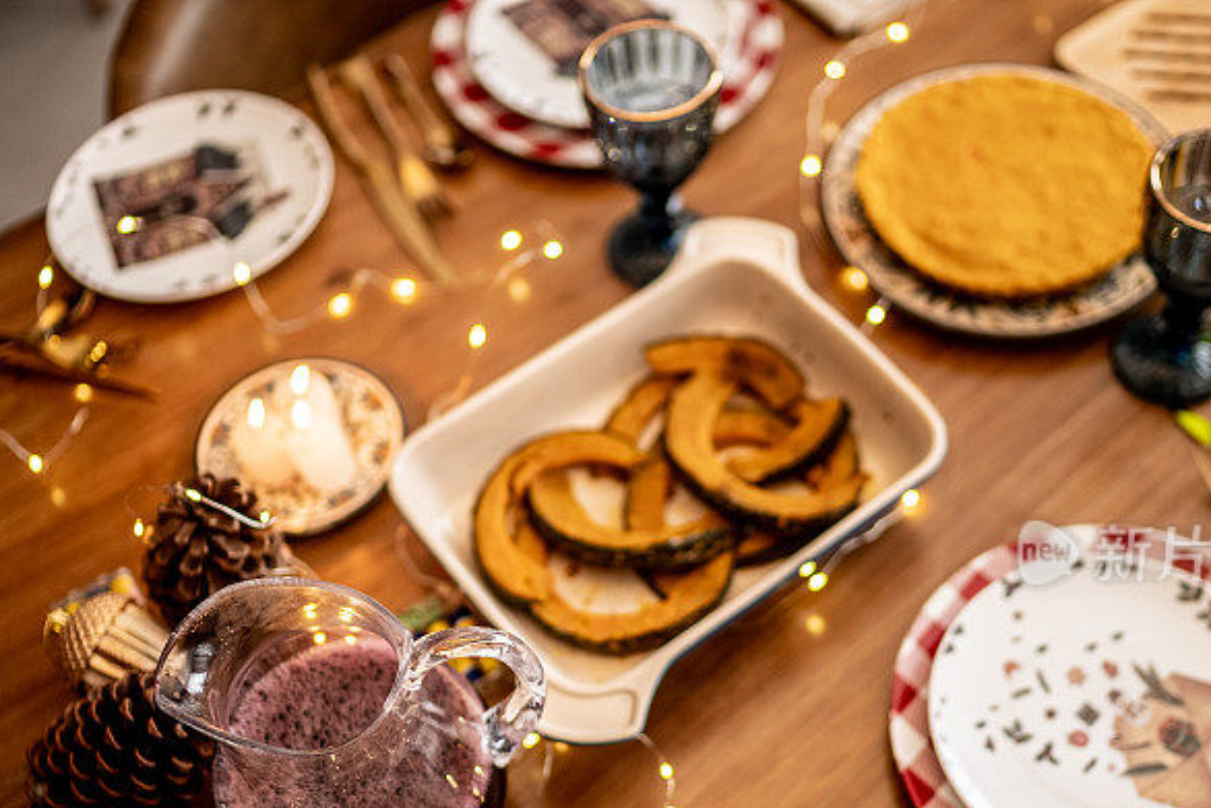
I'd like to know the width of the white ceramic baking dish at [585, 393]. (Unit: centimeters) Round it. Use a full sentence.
The white ceramic baking dish at [585, 393] measures 20 centimeters across.
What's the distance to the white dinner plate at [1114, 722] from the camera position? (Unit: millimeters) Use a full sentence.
The z-distance from the camera to the white dinner plate at [1114, 722] is 1026 millimeters.
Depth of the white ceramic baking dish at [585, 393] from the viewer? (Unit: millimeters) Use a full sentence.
The range from the camera to the white ceramic baking dish at [585, 393] is 1174 millimeters.
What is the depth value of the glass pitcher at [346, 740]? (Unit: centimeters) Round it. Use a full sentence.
The glass pitcher at [346, 740] appears at a camera distance of 91 centimeters.
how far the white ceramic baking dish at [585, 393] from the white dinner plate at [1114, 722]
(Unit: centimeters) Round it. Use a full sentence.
The distance from the white ceramic baking dish at [585, 393] to the white dinner plate at [1114, 722] is 39 centimeters.
